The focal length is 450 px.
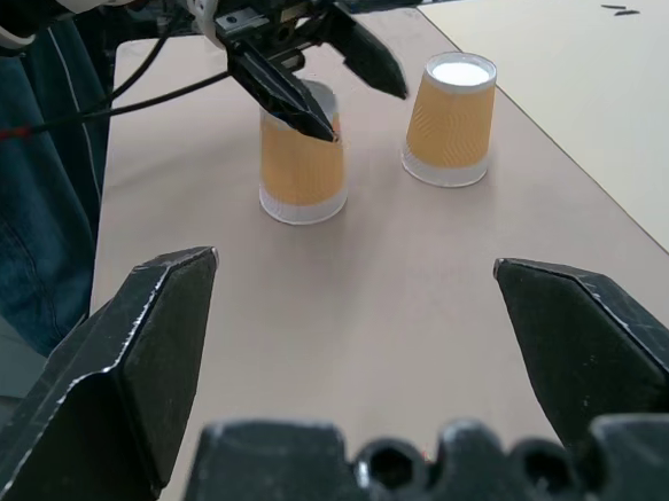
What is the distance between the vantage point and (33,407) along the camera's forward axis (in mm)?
54

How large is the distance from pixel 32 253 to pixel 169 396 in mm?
744

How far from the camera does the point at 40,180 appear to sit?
2.117 ft

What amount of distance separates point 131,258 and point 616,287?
0.991 feet

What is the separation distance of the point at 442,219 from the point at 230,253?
0.159 meters

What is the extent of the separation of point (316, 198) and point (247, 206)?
62 mm

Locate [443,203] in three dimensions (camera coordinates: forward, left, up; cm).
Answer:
(35.4, -8.5, 3.7)

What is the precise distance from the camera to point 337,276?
11.98 inches

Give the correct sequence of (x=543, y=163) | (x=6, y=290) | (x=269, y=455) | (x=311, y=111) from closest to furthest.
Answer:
1. (x=269, y=455)
2. (x=311, y=111)
3. (x=543, y=163)
4. (x=6, y=290)

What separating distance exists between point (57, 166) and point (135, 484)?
0.724 m

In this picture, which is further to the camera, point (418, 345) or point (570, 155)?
point (570, 155)

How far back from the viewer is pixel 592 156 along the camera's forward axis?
395mm

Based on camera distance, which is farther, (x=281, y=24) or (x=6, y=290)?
(x=6, y=290)

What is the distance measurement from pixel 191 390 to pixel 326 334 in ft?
0.638

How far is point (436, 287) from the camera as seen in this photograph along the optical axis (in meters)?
0.299

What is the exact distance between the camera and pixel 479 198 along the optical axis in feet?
1.174

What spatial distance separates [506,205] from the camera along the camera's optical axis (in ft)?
1.158

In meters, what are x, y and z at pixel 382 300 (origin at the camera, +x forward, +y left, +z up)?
(0.291, -0.031, -0.032)

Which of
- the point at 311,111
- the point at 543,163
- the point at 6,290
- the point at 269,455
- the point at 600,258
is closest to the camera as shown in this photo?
the point at 269,455

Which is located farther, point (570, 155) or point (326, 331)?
point (570, 155)

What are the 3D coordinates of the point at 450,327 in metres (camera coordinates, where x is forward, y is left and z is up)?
(0.279, -0.071, -0.047)

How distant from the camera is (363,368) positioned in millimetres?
260

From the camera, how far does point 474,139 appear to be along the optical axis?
1.109 ft
